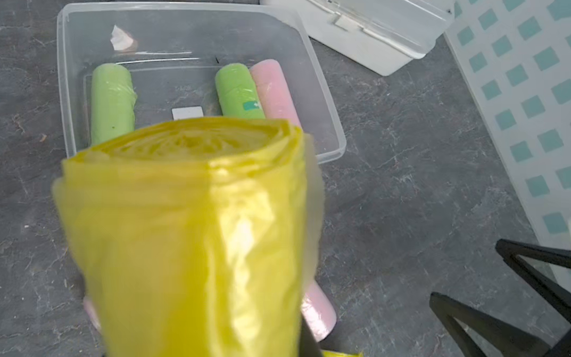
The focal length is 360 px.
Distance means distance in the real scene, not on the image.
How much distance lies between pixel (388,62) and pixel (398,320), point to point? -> 35 cm or so.
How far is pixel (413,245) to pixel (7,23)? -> ~60 cm
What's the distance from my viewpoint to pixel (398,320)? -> The camera is 50 cm from pixel (398,320).
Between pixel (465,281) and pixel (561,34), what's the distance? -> Looks like 43 cm.
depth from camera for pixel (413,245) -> Looks like 55 cm.
